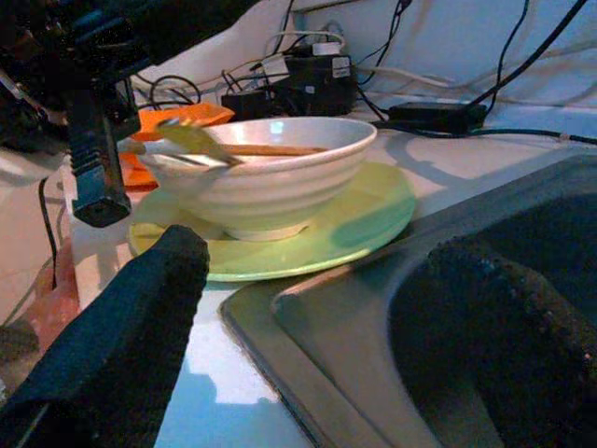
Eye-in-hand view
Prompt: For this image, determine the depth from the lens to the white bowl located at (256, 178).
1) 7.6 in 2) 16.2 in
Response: 1

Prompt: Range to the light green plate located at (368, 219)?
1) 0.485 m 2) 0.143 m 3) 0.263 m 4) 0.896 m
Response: 3

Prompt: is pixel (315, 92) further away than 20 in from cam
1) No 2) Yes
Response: 2

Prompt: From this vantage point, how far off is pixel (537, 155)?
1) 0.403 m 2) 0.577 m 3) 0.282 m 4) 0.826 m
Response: 1

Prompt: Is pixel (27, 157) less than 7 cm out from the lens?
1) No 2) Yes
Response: 1

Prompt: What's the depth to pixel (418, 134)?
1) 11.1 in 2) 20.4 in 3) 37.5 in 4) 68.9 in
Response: 2

